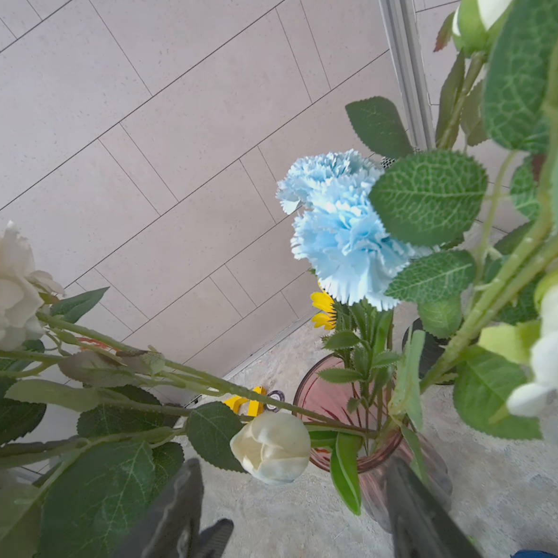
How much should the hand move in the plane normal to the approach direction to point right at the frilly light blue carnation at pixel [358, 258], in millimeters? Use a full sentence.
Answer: To center the frilly light blue carnation at pixel [358, 258] on the tool axis, the gripper moves 25 mm to the right and 39 mm up.
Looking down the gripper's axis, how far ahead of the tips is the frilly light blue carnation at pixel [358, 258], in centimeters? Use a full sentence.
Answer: The approach-axis offset between the TCP and the frilly light blue carnation at pixel [358, 258] is 5.9 cm.
